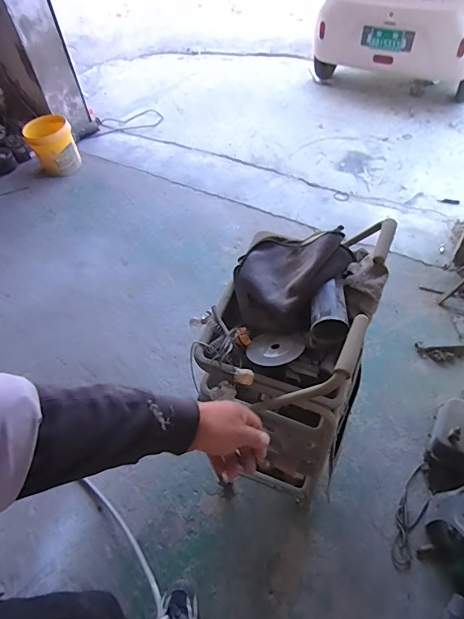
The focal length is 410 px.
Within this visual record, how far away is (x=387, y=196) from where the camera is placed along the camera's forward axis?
2239 millimetres

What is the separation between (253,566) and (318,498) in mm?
270

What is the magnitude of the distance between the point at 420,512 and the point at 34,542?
117.4 cm

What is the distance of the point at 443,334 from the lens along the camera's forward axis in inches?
63.57

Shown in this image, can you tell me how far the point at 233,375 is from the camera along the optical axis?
0.699 m

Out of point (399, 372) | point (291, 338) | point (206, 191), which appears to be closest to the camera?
point (291, 338)

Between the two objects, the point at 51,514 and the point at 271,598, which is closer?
the point at 271,598

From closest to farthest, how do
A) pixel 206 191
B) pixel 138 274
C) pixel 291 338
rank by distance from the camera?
pixel 291 338
pixel 138 274
pixel 206 191

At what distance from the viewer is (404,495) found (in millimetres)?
1267

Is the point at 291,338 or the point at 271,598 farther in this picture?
the point at 271,598

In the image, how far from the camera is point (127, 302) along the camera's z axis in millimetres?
1882

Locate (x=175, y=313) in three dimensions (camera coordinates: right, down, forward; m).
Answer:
(-0.251, 0.016, 1.820)

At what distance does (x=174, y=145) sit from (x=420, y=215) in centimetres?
162.0

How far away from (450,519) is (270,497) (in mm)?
507

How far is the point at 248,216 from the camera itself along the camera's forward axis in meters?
2.129

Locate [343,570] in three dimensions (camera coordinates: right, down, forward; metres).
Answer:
(0.313, 0.729, 1.152)

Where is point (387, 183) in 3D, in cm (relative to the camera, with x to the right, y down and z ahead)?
(86.9, -70.7, 230.4)

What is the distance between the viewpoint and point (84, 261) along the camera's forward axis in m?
2.045

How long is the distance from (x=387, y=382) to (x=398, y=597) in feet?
2.139

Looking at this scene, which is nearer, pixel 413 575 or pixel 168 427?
pixel 168 427

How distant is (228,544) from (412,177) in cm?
209.7

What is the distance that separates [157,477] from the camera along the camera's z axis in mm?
1353

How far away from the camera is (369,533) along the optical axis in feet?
3.953
